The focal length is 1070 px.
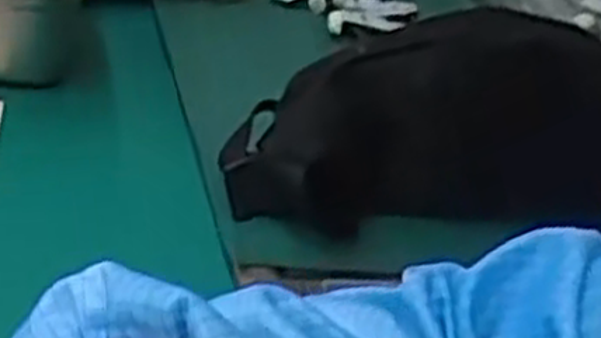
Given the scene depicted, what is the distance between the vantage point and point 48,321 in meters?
0.29

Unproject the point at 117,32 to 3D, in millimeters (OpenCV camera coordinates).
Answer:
(-136, -102, 791)

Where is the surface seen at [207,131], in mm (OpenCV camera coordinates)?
(-77, -31, 883)

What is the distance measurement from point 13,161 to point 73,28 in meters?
0.13

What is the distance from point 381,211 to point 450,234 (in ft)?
0.15

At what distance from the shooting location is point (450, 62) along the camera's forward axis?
594mm

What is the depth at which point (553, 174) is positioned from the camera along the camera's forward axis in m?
0.64

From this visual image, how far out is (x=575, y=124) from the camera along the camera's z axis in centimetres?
63.2

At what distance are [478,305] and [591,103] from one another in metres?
0.27

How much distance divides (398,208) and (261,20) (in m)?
0.34

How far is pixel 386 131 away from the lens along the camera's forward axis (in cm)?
59.0

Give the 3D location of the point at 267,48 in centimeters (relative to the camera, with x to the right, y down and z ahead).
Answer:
(-2.8, -10.2, 91.4)

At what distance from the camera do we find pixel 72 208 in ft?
2.30

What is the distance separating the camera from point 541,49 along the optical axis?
60.5 centimetres

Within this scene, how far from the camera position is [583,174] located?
65.0 cm

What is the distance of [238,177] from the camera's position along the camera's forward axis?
580 mm
